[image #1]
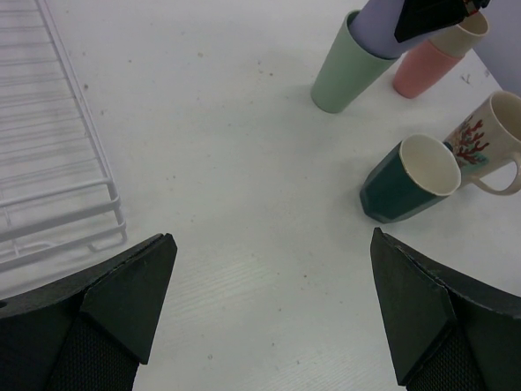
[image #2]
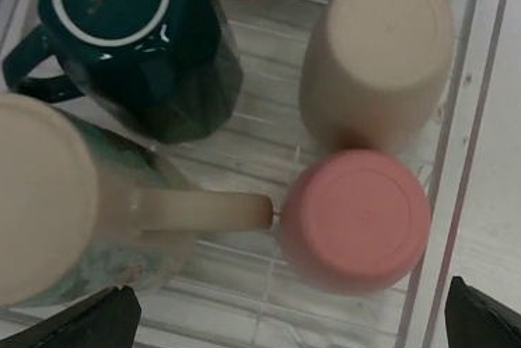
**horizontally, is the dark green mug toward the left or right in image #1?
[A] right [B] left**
[A] right

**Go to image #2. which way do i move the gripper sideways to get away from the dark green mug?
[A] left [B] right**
[B] right

